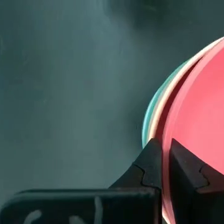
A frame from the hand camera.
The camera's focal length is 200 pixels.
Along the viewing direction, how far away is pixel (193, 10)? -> 259 millimetres
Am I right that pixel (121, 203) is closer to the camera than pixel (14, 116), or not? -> yep
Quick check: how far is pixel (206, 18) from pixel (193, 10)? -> 20 millimetres
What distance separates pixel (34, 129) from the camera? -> 287 millimetres
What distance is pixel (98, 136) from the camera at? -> 276 millimetres
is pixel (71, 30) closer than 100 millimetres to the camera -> nope
